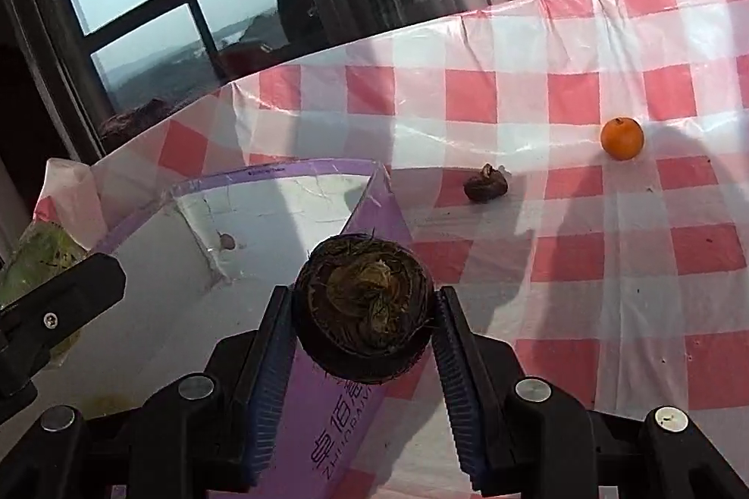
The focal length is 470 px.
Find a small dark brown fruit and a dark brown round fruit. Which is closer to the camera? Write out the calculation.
Small dark brown fruit: pixel (487, 184), depth ~ 43.7 cm
Dark brown round fruit: pixel (361, 302), depth ~ 11.0 cm
Compare the depths: 11.0 < 43.7
Closer to the camera: dark brown round fruit
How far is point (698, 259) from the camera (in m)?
0.273
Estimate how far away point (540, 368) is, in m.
0.258
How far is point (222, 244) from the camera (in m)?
0.452
